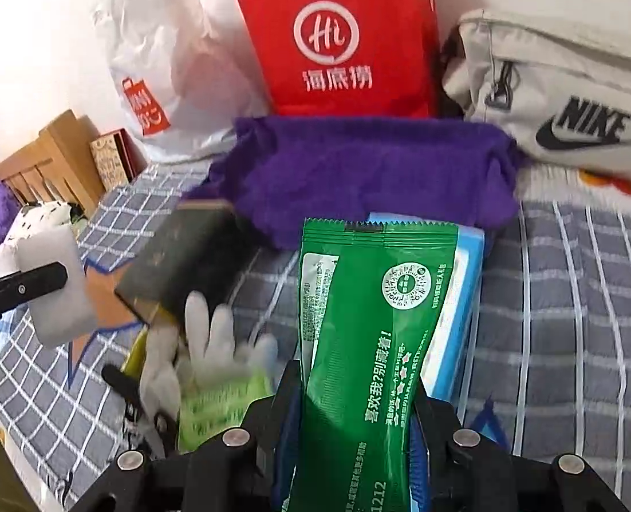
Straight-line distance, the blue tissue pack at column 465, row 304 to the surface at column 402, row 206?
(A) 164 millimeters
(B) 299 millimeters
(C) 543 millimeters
A
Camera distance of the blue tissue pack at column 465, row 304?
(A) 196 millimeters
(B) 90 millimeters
A
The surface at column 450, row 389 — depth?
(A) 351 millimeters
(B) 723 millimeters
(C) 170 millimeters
C
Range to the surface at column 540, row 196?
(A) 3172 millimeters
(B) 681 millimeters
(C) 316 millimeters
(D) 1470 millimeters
C
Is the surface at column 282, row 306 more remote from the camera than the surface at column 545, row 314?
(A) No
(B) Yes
B
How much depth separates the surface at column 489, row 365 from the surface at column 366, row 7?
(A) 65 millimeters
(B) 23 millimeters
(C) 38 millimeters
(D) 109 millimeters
D
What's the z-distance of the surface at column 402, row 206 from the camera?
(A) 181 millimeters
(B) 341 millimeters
B
